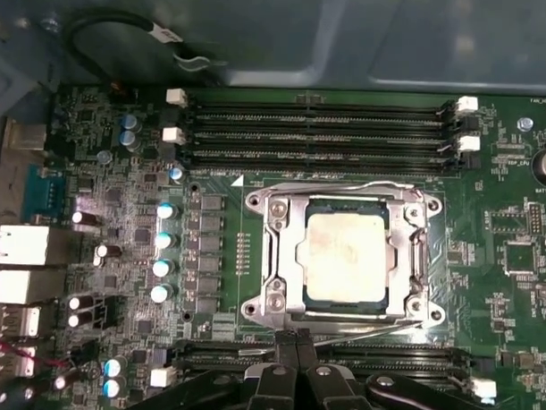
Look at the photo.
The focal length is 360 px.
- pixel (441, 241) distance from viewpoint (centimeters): 18
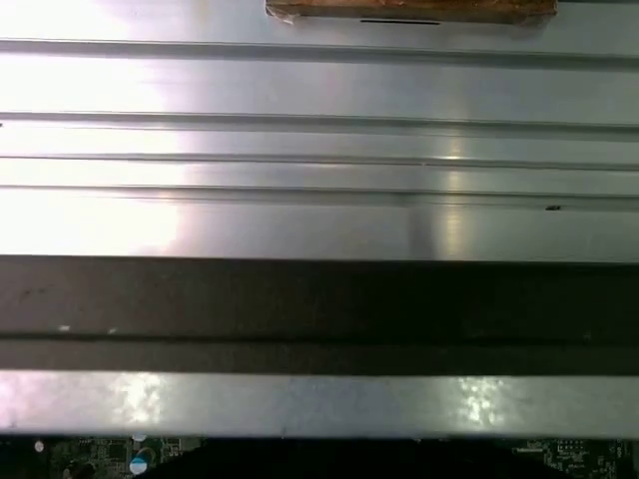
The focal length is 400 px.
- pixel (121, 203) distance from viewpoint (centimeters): 22
